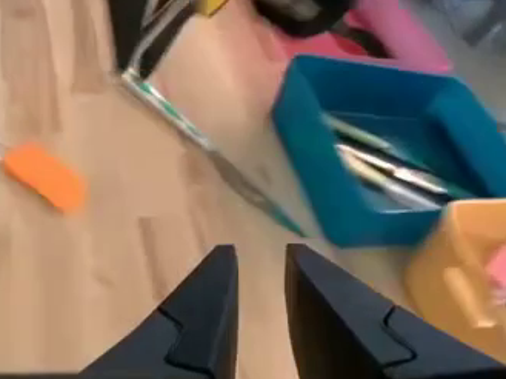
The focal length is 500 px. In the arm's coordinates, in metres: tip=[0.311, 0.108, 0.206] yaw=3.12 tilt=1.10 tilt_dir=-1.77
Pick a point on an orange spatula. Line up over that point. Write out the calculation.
Orange spatula: pixel (29, 164)
Going straight down, the gripper lands: below the image
Error right in the image ≈ -0.087 m
Error up in the image ≈ 0.186 m
Image right, in the arm's axes = (cos(yaw), sin(yaw)) = (cos(3.12), sin(3.12)) = (-1.000, 0.022)
Image up, in the arm's axes = (-sin(yaw), cos(yaw)) = (-0.022, -1.000)
Move = error right * image right + error up * image up = -0.087 * (-1.000, 0.022) + 0.186 * (-0.022, -1.000) = (0.083, -0.188) m
Goal = tip + move = (0.311, 0.108) + (0.083, -0.188) = (0.394, -0.080) m
Distance to move = sqrt(0.083^2 + (-0.188)^2) = 0.206 m
Lined up already (within 0.02 m)? 0.206 >= 0.02, so no
